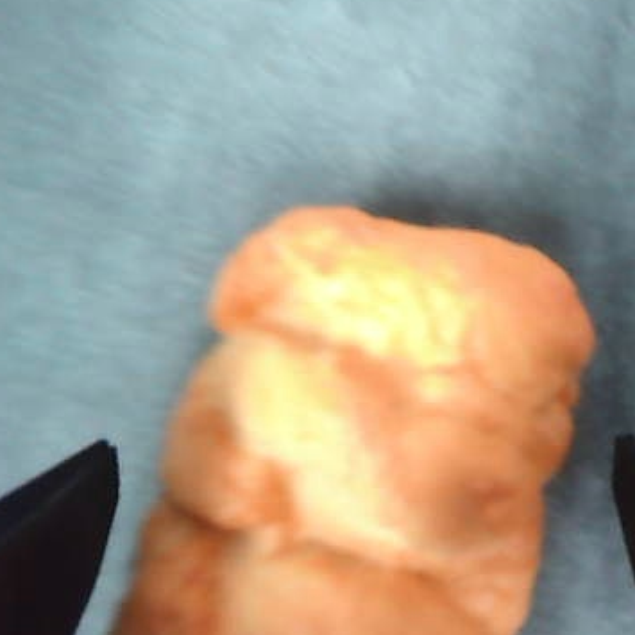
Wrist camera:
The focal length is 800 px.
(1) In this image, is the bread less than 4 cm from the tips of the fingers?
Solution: Yes
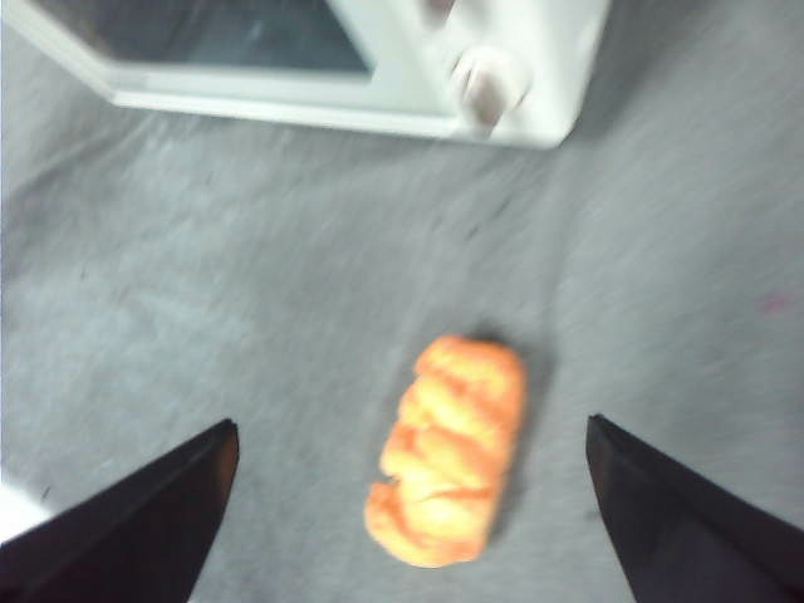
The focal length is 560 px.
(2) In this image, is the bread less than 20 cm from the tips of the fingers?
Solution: Yes
